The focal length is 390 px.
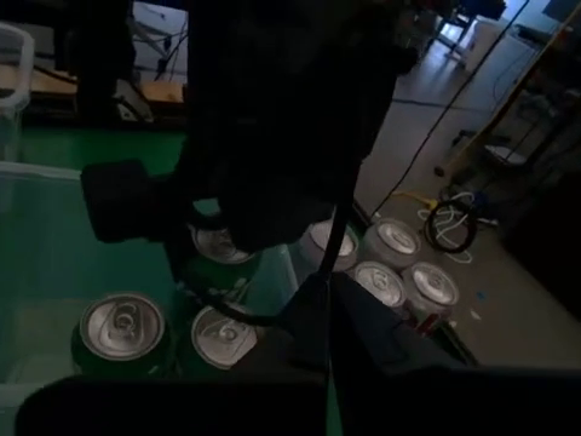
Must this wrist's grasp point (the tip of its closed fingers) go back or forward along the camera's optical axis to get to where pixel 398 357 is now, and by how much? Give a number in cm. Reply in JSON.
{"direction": "back", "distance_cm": 4.8}

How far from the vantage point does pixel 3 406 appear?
0.198 m

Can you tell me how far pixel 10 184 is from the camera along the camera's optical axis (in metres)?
0.292

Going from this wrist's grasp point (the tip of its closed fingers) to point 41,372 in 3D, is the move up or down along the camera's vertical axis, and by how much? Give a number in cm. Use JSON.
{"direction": "down", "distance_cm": 11.2}

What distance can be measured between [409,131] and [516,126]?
3.555ft

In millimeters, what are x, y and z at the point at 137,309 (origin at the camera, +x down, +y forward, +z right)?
(61, 260, -102)

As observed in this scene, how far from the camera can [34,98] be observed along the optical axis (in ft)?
1.896

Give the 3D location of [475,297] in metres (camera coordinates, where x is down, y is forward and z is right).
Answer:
(0.390, 1.959, 0.907)

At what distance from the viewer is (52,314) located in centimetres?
36.4

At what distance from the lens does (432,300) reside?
395mm

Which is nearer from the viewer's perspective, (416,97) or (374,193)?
(374,193)

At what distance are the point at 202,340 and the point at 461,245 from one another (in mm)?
2134

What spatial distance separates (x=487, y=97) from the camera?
12.895 ft

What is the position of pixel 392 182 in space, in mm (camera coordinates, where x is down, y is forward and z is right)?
(-224, 2509, 643)

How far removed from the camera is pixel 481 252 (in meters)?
2.271

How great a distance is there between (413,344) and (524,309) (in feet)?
7.612

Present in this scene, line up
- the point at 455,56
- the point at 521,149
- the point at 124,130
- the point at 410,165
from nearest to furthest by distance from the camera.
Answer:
the point at 124,130
the point at 410,165
the point at 521,149
the point at 455,56

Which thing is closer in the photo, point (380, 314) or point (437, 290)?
point (380, 314)

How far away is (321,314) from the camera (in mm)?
78

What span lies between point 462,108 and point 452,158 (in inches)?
47.52

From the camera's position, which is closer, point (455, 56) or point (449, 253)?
point (449, 253)

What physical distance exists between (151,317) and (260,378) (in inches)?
9.71

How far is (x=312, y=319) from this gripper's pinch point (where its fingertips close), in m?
0.034

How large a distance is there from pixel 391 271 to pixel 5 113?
39.5 cm

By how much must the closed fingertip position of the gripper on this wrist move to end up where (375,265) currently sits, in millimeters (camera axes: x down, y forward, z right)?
(29, 292, 79)

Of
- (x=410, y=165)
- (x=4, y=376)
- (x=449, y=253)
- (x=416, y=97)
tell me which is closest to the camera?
(x=4, y=376)

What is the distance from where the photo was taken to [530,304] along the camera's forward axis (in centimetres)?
207.2
